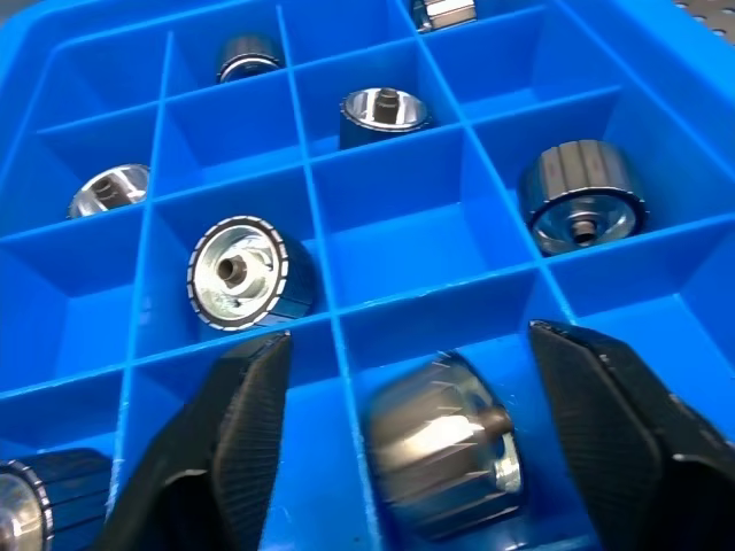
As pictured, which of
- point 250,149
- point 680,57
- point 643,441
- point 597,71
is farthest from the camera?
point 250,149

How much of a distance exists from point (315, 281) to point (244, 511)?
0.290 ft

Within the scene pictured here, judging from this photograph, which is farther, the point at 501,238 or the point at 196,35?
the point at 196,35

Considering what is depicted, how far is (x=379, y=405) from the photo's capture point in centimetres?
10.8

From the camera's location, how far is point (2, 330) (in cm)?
13.5

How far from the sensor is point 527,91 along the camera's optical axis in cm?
19.6

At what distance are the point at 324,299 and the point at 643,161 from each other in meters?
0.110

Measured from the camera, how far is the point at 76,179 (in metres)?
0.185

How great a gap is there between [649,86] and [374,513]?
0.141 meters

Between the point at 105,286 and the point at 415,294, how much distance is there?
12.0 cm

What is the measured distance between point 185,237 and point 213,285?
2.9 centimetres

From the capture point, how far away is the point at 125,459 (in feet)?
0.323

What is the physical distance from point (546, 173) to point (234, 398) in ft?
0.369

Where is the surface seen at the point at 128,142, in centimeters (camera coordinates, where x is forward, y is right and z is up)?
(17.9, -9.6, 5.4)

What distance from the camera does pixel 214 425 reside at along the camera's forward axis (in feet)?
0.220

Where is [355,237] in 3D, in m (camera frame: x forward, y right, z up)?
(0.168, -0.005, 0.016)

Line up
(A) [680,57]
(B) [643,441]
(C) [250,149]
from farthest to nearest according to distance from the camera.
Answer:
1. (C) [250,149]
2. (A) [680,57]
3. (B) [643,441]

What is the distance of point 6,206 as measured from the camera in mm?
148

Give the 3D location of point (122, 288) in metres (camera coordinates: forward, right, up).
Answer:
(0.167, -0.091, -0.004)

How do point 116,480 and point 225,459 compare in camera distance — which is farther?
point 116,480

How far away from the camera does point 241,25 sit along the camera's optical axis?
19.8 cm

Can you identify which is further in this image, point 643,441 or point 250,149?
point 250,149

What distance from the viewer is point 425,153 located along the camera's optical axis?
15.0 centimetres
